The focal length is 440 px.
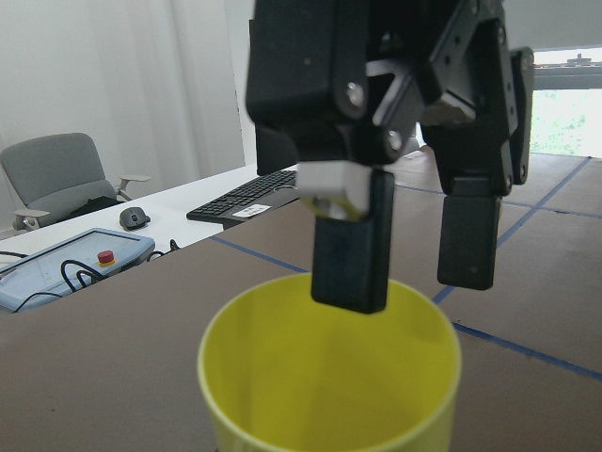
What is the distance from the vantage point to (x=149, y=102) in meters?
2.629

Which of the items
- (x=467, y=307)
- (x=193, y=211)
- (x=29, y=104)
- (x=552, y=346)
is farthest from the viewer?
(x=29, y=104)

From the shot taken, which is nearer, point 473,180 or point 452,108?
point 452,108

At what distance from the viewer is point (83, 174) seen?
211.1 cm

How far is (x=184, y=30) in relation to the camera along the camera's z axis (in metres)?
2.303

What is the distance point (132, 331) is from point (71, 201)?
5.842 feet

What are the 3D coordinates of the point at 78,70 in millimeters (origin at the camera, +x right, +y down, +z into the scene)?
(-1209, -857, 2367)

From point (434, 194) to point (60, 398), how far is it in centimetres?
69.3

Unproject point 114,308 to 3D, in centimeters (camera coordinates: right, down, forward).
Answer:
(-23.6, 10.2, 55.1)

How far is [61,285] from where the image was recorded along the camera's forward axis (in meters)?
0.775

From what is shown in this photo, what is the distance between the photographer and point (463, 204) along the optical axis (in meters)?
0.177

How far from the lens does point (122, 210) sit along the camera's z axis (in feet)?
4.125

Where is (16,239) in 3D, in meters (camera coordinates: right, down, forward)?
(-0.722, 0.030, 1.104)

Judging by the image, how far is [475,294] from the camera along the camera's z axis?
1.685ft

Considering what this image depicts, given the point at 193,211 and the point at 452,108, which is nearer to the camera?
the point at 452,108

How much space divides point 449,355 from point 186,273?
538 mm

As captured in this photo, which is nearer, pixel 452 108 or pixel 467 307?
pixel 452 108

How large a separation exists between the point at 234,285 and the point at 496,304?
320 millimetres

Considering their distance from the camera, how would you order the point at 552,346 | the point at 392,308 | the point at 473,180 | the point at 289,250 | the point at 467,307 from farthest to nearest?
the point at 289,250 > the point at 467,307 > the point at 552,346 > the point at 473,180 > the point at 392,308

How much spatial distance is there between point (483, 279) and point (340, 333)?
0.064 meters

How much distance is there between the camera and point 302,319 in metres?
0.155

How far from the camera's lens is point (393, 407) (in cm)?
15.0

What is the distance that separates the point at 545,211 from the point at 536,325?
34.9 centimetres
